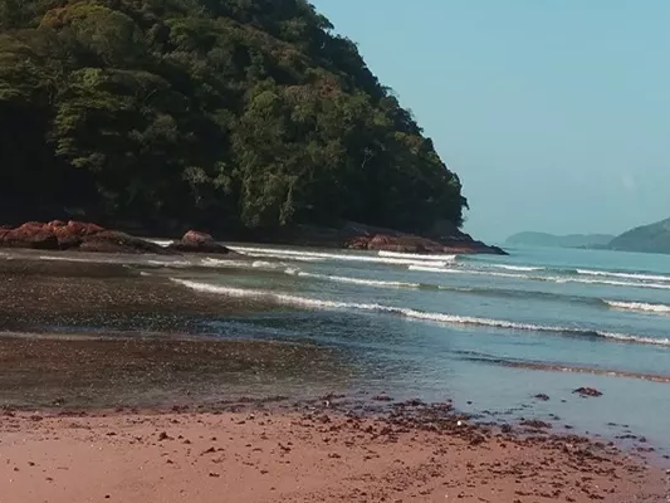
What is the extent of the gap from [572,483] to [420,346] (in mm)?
11130

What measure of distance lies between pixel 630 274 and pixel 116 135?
3785 cm

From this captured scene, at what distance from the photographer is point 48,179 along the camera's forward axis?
69.5 meters

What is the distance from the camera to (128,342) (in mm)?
18488

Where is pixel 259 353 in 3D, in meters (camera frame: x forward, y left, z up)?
(18.08, 1.39, -1.94)

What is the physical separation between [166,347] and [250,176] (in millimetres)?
57616

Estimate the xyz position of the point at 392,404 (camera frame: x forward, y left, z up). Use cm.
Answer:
(1380, -87, -224)

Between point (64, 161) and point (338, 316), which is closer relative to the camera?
point (338, 316)

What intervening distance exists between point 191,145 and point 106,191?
8.04m

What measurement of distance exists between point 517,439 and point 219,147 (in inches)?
2699

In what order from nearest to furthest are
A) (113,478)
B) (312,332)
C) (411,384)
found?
(113,478), (411,384), (312,332)

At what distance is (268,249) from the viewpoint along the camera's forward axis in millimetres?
68917

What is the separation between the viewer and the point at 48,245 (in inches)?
2009

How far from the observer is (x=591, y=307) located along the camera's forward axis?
33673 millimetres

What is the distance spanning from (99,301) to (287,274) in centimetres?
1628

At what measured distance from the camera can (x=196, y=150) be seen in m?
75.2

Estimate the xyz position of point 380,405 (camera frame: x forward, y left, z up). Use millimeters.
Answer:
(13651, -675, -2231)

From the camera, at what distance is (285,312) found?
1015 inches

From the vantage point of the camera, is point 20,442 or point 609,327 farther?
point 609,327

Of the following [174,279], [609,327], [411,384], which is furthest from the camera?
[174,279]

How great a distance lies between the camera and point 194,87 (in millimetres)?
80570

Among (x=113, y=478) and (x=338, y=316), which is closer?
(x=113, y=478)

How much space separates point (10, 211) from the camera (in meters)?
67.5
